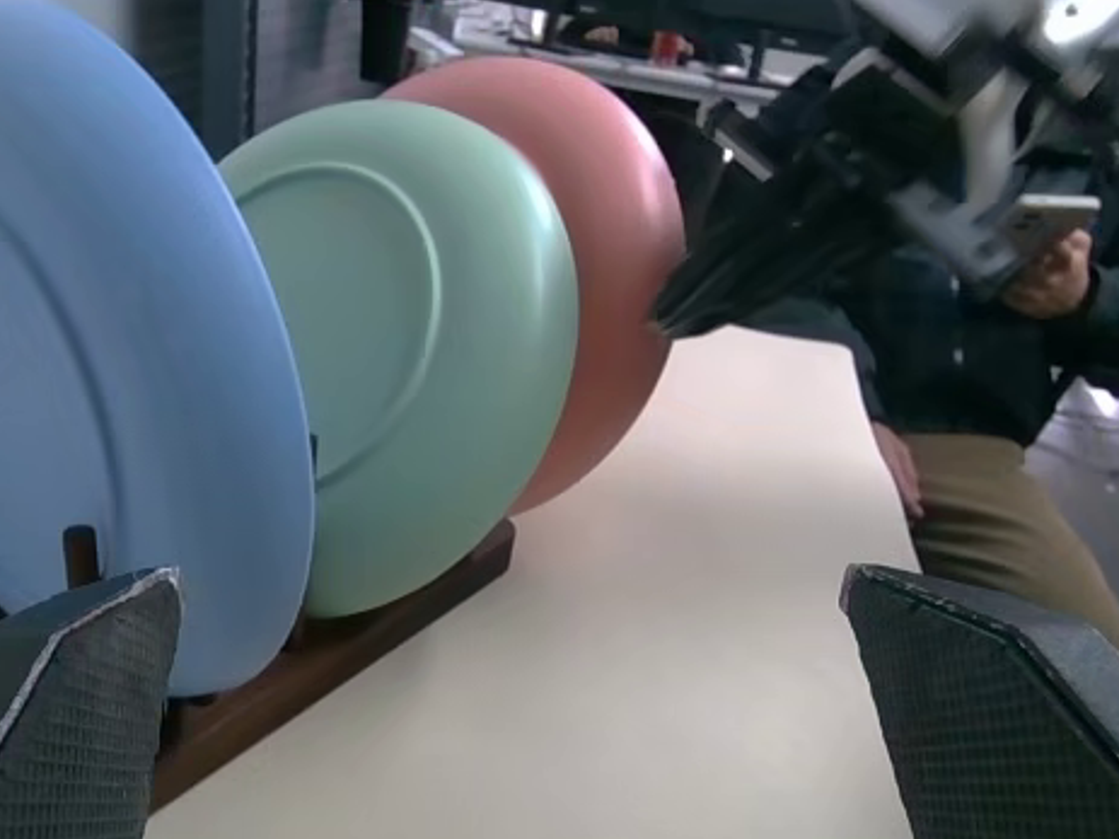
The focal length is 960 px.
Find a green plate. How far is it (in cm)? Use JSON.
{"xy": [412, 240], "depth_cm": 26.9}
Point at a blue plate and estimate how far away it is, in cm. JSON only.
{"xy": [73, 325], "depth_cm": 18.5}
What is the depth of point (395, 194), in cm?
27.2
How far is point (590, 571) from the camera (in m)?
0.396
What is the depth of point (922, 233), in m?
0.296
